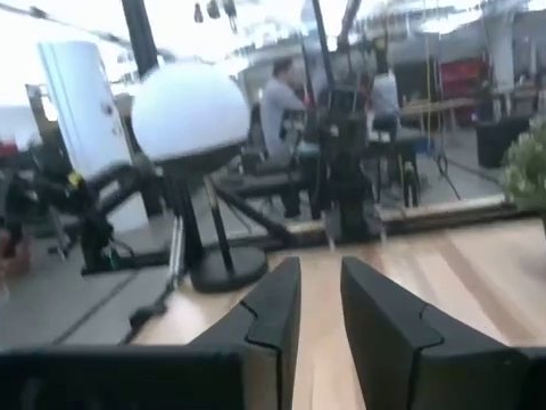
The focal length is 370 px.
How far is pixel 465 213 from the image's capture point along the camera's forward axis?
0.775 metres

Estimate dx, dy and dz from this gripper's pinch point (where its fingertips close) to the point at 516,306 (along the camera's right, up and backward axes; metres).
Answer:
(0.299, -0.111, -0.350)

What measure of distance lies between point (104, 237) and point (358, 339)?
910mm

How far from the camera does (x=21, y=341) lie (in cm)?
249.1

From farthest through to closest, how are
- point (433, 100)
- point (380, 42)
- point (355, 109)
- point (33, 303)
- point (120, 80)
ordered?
point (433, 100)
point (120, 80)
point (33, 303)
point (380, 42)
point (355, 109)

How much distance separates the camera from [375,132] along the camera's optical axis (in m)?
0.584

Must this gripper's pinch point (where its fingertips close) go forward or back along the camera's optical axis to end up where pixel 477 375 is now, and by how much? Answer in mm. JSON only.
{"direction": "back", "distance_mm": 66}

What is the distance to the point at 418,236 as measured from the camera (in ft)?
2.429

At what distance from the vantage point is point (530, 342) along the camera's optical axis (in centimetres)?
39.5

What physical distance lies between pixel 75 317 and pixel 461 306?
284.2cm

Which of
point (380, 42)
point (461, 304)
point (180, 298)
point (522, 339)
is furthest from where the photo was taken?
point (380, 42)

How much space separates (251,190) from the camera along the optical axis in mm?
1307

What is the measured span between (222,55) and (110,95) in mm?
1378

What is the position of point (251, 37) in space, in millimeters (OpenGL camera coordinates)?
(-236, 1922, -4251)

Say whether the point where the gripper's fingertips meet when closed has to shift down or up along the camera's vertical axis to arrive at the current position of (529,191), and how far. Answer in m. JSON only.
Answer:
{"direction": "up", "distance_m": 0.038}

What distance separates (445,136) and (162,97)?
183.00 inches

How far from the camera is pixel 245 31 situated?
424.3cm

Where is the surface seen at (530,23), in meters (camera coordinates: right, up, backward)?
(2.877, 2.025, -3.999)

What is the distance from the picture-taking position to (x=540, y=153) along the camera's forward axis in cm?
50.1

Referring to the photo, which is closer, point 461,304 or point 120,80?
point 461,304

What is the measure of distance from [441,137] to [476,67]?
87.1 centimetres

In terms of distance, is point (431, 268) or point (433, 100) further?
point (433, 100)

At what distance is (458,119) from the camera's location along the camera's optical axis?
4444 mm

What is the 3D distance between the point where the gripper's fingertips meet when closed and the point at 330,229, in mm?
695

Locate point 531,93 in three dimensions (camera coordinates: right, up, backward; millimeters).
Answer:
(2986, 1279, -4128)

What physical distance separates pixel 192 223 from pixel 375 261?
398 millimetres
